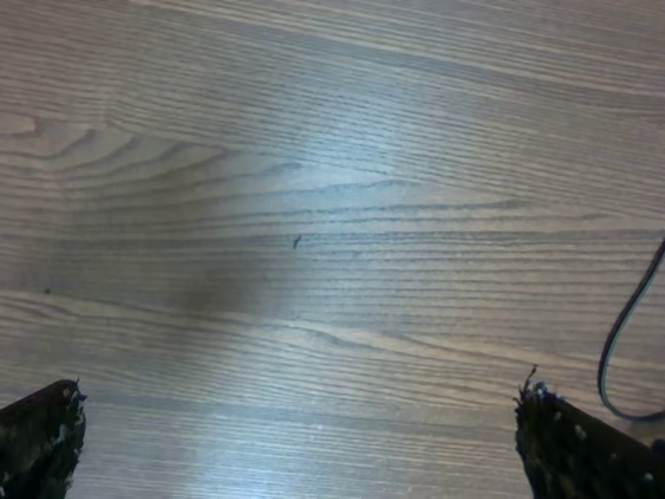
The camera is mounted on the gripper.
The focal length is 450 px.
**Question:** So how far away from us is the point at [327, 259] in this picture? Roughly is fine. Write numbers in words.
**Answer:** three hundred forty-six millimetres

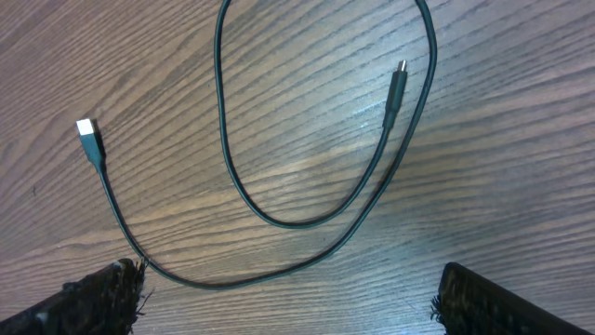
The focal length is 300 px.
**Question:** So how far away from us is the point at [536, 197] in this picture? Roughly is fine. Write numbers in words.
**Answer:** one hundred seventy-three millimetres

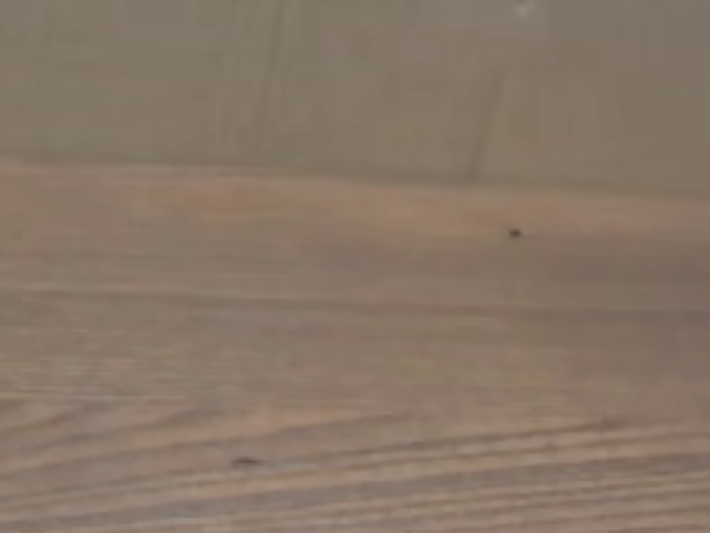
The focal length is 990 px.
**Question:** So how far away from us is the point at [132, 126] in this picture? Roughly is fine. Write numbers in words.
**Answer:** six hundred nine millimetres

